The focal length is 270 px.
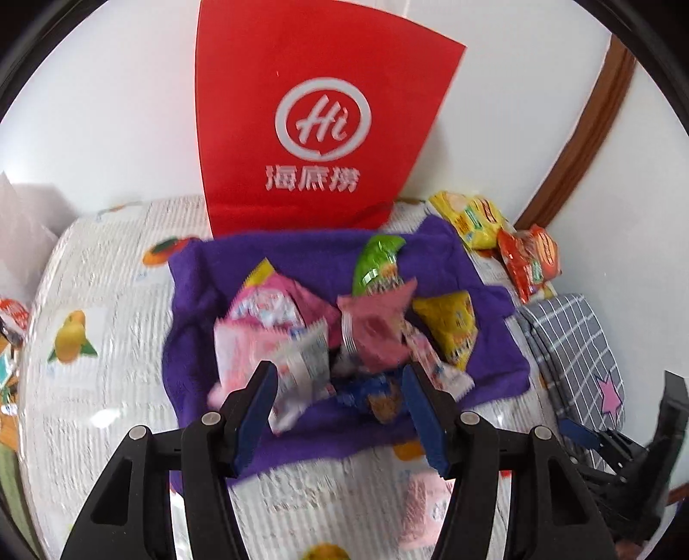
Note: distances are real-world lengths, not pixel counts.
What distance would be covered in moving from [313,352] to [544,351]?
0.32 metres

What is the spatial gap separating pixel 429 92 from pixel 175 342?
0.30m

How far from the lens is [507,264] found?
369 millimetres

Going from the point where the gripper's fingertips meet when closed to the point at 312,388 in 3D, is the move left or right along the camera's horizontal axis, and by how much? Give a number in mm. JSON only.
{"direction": "left", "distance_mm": 20}

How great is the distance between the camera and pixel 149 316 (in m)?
0.22

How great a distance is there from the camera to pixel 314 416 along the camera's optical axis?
0.20 meters

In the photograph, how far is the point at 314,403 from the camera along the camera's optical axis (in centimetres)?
20.8

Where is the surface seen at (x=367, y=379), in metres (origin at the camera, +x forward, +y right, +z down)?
(0.211, 0.023, 0.066)

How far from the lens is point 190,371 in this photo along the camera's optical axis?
16.7 cm

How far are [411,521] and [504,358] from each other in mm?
201

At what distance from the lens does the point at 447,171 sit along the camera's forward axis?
0.41 metres

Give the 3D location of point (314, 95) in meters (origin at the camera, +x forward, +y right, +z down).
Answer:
(0.167, -0.021, -0.165)

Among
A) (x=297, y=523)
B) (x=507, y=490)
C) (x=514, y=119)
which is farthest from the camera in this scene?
(x=514, y=119)

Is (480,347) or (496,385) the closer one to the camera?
(496,385)

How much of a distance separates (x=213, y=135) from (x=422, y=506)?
36.3 cm

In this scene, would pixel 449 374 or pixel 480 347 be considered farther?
pixel 480 347

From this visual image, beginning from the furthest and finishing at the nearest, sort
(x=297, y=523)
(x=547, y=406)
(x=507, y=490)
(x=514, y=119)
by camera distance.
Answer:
(x=514, y=119)
(x=547, y=406)
(x=507, y=490)
(x=297, y=523)

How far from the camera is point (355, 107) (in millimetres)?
183

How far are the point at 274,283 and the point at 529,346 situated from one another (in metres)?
0.35

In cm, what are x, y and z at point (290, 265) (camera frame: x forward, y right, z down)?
(27.6, -5.2, -3.6)

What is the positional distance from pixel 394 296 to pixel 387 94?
17.9 centimetres

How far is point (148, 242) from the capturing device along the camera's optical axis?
265 millimetres

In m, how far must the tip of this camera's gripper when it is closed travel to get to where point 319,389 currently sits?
0.08

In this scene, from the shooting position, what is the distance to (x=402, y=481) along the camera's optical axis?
187mm

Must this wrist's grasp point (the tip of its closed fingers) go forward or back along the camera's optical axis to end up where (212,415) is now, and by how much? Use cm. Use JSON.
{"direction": "back", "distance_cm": 5.7}

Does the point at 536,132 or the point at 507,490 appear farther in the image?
the point at 536,132

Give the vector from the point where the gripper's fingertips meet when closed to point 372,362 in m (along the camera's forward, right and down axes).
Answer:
(0.069, 0.025, 0.014)
